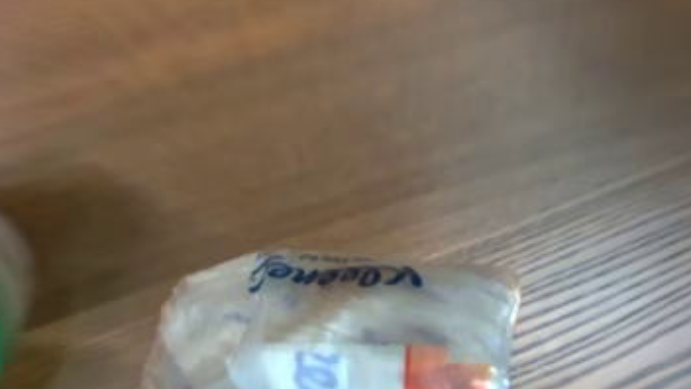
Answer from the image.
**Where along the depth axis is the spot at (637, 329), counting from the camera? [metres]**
0.377 m

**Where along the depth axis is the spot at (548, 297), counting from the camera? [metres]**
0.354 m

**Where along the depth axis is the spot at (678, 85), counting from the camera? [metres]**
0.361 m

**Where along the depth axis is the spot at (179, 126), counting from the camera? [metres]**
0.281 m

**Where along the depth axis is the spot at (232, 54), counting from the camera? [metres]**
0.283 m

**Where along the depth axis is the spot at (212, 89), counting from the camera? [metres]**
0.283 m

